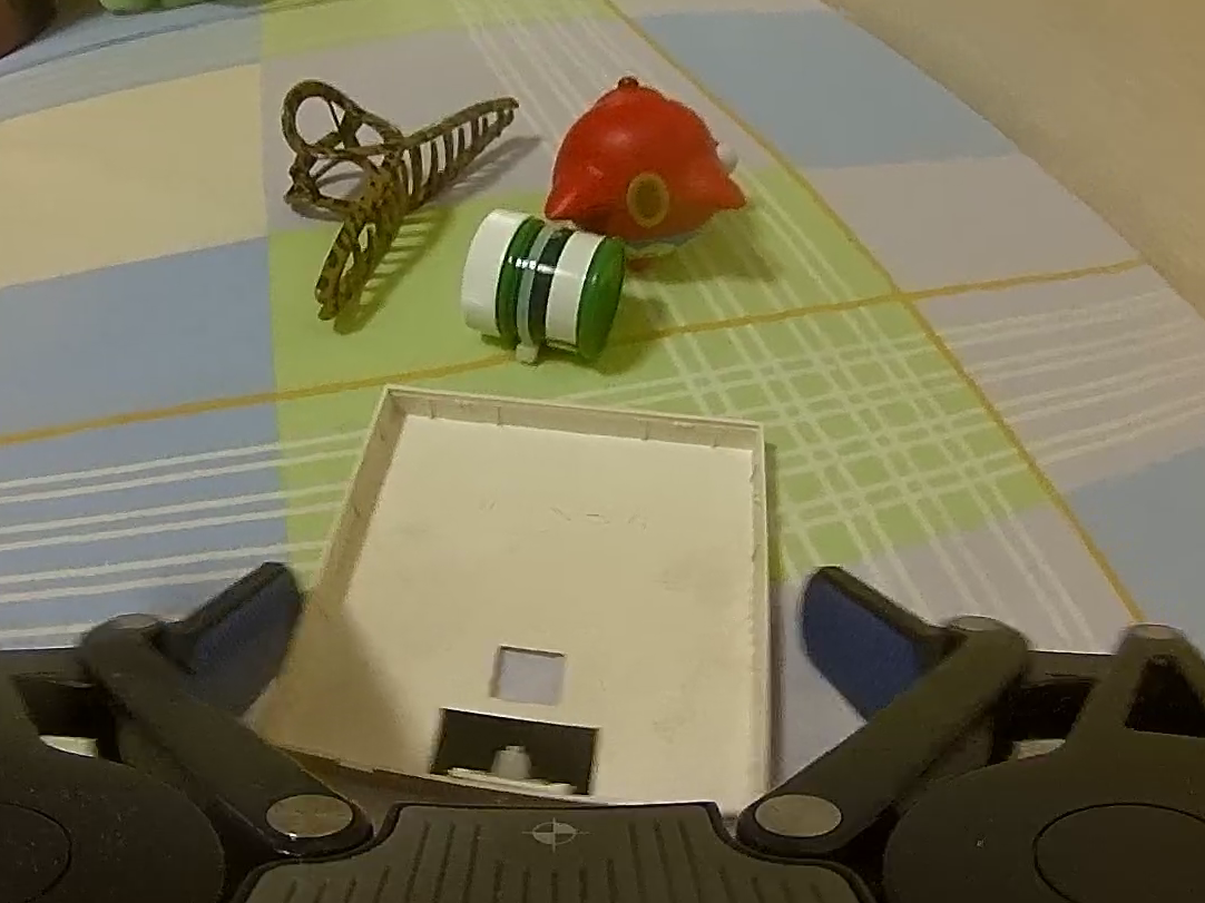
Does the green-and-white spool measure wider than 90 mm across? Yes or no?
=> No.
